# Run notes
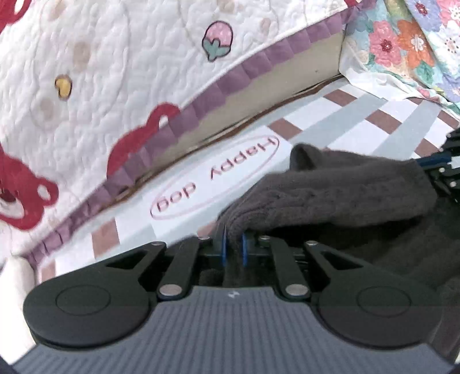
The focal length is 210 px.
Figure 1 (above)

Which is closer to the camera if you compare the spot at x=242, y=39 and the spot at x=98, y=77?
The spot at x=98, y=77
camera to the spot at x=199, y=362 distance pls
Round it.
Around 3 centimeters
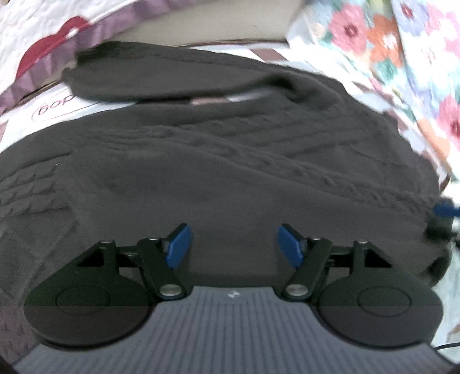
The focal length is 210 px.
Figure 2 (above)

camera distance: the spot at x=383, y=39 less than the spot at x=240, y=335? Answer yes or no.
No
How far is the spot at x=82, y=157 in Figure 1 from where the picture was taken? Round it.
Around 34 centimeters
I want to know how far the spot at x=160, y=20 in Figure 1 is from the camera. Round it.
Around 27 centimeters
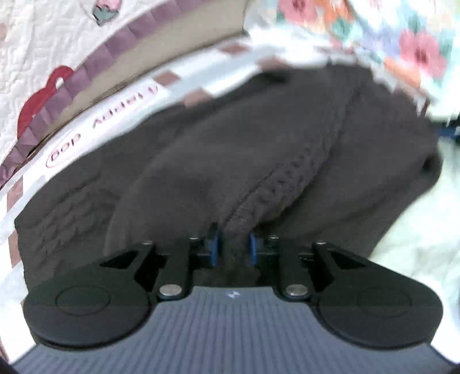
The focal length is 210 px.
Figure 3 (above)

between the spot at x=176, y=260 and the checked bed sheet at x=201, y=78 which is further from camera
The checked bed sheet at x=201, y=78
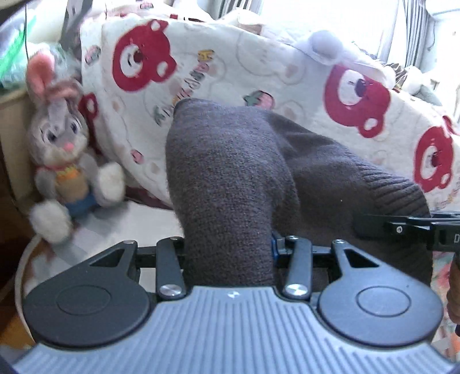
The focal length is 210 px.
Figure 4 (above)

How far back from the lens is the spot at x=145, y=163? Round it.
Around 58 centimeters
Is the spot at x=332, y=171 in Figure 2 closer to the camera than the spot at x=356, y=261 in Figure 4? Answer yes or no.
No
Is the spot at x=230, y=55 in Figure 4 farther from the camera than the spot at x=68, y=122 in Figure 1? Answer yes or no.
Yes
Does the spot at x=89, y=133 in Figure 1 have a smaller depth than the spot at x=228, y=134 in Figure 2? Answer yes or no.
No
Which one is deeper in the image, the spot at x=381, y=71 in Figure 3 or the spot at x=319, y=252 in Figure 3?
The spot at x=381, y=71 in Figure 3
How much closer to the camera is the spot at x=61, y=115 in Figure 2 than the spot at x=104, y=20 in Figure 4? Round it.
25 centimeters
